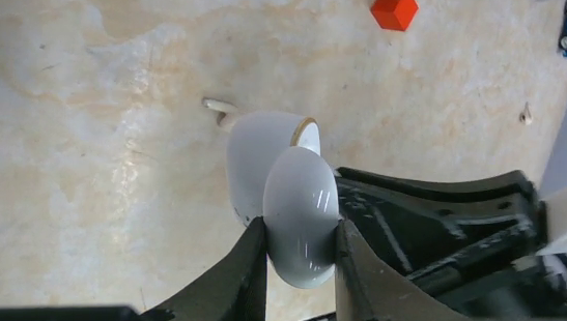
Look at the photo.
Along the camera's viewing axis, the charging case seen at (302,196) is 0.127 m out.
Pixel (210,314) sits 0.074 m from the camera.
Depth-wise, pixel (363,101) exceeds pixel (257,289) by 0.299 m.
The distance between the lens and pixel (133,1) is 0.251 m.
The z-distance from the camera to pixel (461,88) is 0.508 m.
